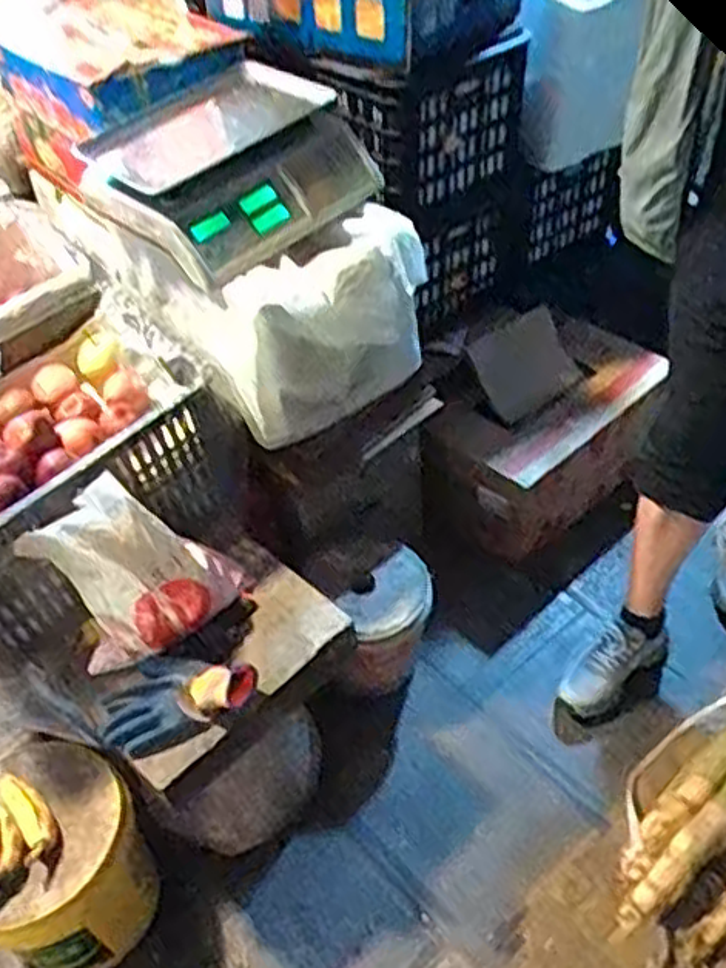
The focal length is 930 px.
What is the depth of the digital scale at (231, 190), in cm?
137.3
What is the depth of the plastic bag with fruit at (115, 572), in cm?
127.4
